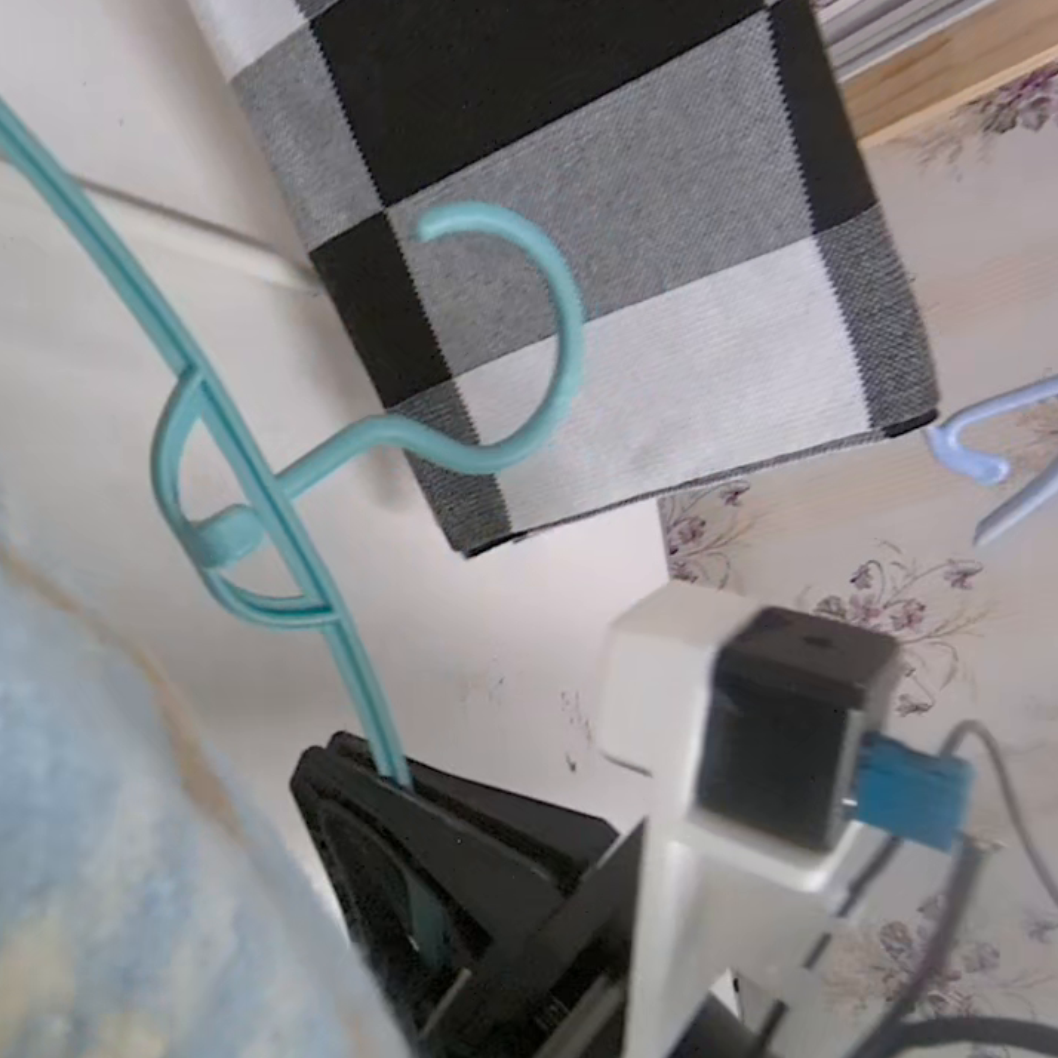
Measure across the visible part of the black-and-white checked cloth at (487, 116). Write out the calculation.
Actual size ≈ 21.7 cm
Edges: (282, 182), (814, 14)
Size in the image = sqrt((814 - 282)^2 + (182 - 14)^2) = 558 px
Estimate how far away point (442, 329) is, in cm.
45.0
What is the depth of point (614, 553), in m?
0.71
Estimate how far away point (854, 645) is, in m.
0.17
